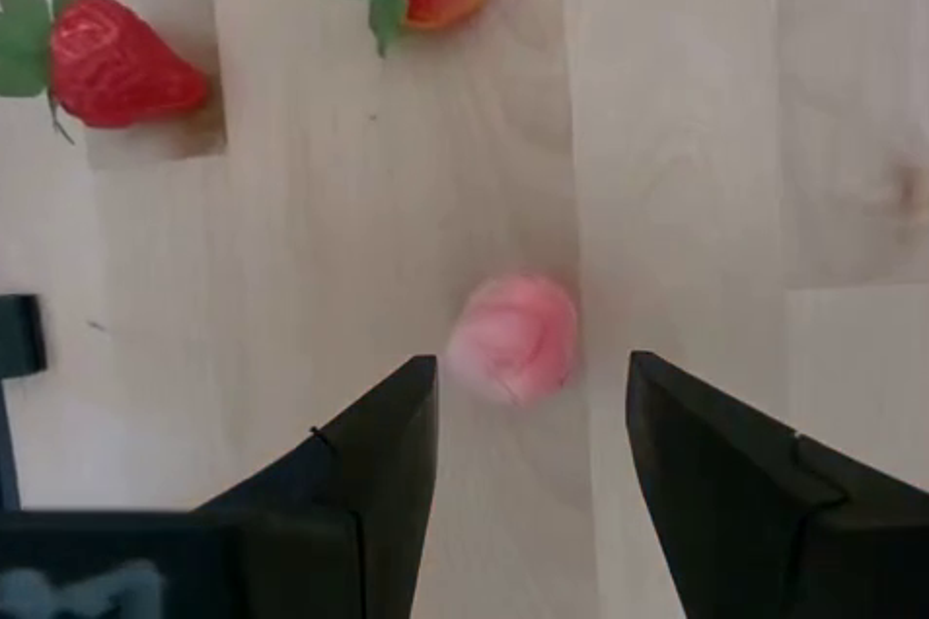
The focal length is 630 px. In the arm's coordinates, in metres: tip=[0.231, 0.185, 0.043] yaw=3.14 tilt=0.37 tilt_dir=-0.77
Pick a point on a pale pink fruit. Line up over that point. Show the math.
Pale pink fruit: at (513, 339)
Where the gripper would land: (558, 339)
Error right in the picture ≈ -0.009 m
Error up in the picture ≈ 0.000 m
Picture right, in the arm's axes = (cos(yaw), sin(yaw)) = (cos(3.14), sin(3.14)) = (-1.000, 0.002)
Picture up, in the arm's axes = (-sin(yaw), cos(yaw)) = (-0.002, -1.000)
Move = error right * picture right + error up * picture up = -0.009 * (-1.000, 0.002) + 0.000 * (-0.002, -1.000) = (0.009, 0.000) m
New position = tip + move = (0.231, 0.185) + (0.009, 0.000) = (0.240, 0.185) m
Length of the move = sqrt(0.009^2 + 0.000^2) = 0.009 m
Lined up before the move (within 0.02 m)? 0.009 < 0.02, so yes
